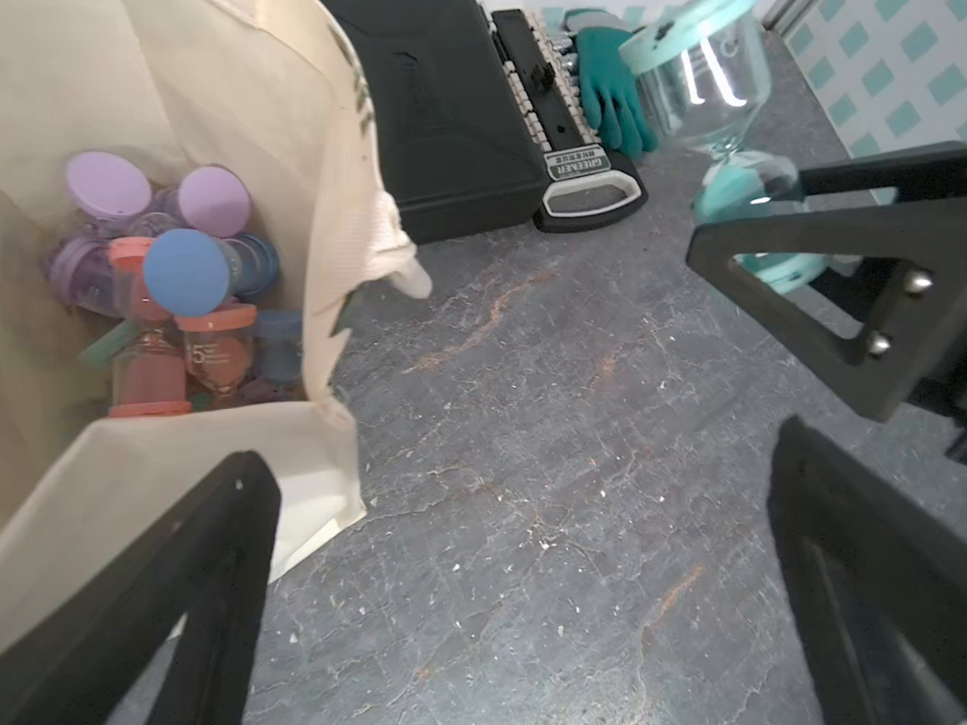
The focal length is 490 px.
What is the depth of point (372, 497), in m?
0.387
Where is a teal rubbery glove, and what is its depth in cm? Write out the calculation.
Pixel: (613, 109)
Edge pixels: (596, 27), (627, 155)
Size in pixels = sqrt((627 - 596)^2 + (155 - 27)^2) = 132 px
Real size: about 15.0 cm
Distance from the camera = focal length * real size / size in pixels = 490 * 15.0 / 132 = 55.7 cm
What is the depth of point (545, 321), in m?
0.494
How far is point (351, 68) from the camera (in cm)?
16.2
